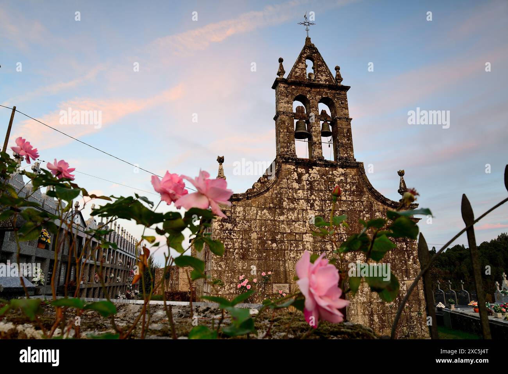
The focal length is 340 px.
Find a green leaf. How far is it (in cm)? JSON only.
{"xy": [408, 213], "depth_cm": 46.4}
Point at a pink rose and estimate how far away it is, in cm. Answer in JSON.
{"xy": [319, 290], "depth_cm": 39.4}
